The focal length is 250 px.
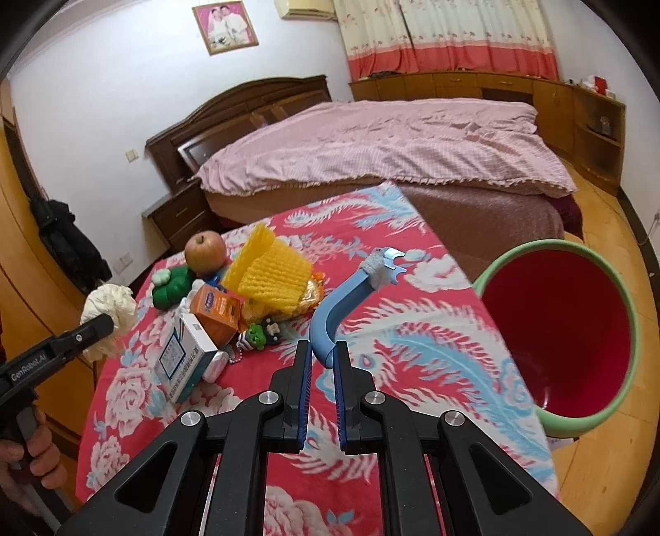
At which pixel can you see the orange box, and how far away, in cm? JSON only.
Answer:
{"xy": [217, 311], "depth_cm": 24.4}

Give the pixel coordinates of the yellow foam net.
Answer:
(270, 268)

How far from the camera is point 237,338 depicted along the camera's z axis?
0.268 m

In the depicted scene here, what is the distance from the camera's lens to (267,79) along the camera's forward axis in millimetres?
1819

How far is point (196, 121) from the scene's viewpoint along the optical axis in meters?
1.556

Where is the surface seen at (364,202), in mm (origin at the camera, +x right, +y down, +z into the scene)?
(67, -134, 413)

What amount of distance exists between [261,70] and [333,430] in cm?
277.4

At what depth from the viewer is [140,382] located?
0.261m

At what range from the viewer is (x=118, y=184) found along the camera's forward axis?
130.5 cm

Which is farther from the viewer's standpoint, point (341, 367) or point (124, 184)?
point (124, 184)

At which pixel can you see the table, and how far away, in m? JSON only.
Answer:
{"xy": [433, 330], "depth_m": 0.207}

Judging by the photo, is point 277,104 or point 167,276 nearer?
point 167,276

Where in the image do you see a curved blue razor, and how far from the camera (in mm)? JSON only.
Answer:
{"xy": [346, 307], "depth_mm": 136}

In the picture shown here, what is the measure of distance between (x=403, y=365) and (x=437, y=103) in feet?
6.489

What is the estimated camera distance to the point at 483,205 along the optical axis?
0.521 meters

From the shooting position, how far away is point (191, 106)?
149.8 cm

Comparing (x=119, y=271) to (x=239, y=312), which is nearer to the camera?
(x=239, y=312)

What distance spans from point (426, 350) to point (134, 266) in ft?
6.918

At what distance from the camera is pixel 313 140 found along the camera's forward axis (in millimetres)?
1267

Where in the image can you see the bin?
[619,371]

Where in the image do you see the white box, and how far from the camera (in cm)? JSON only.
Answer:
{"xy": [185, 361], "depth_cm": 20.3}

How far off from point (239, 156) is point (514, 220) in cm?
155.6

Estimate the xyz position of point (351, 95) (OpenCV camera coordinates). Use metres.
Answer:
(0.359, -2.477, 2.705)
